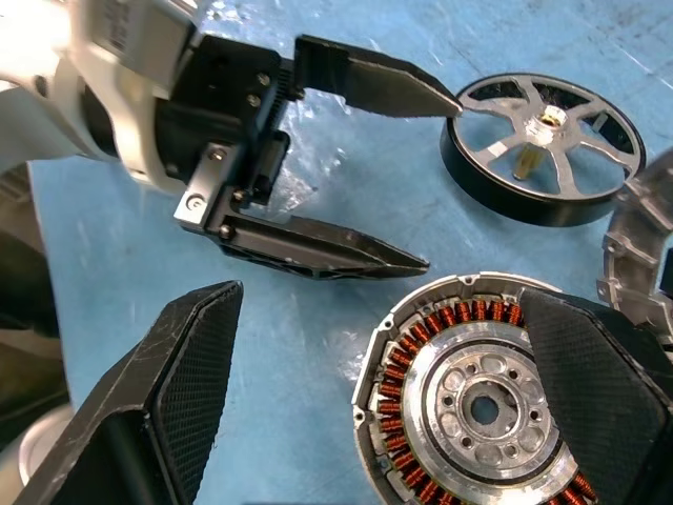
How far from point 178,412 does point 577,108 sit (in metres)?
0.200

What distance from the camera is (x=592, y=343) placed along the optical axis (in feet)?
0.243

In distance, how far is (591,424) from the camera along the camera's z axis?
7.4cm

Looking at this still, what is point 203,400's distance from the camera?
76 millimetres

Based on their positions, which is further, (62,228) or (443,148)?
(62,228)

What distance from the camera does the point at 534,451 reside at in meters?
0.135

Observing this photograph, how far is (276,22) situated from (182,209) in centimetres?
21.1

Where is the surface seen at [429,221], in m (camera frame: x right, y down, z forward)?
(0.048, -0.017, 0.203)

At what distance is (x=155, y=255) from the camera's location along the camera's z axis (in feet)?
0.750

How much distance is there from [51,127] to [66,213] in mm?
123

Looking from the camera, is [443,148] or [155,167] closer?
[155,167]

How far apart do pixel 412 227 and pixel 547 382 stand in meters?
0.120

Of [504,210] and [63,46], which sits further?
[504,210]

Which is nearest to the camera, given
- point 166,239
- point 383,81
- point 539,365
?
point 539,365

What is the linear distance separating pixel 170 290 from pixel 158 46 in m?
0.139

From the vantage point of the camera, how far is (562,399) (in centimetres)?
8.4

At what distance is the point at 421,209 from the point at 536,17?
0.142 meters

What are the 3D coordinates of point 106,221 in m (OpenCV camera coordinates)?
(-0.133, -0.021, 0.245)

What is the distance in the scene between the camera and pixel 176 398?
65 mm

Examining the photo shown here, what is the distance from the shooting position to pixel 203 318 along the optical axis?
0.077 metres

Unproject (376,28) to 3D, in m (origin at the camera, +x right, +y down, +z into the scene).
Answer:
(0.028, -0.144, 0.260)

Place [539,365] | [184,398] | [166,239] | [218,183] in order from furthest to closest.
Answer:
[166,239], [218,183], [539,365], [184,398]

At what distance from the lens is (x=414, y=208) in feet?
0.679
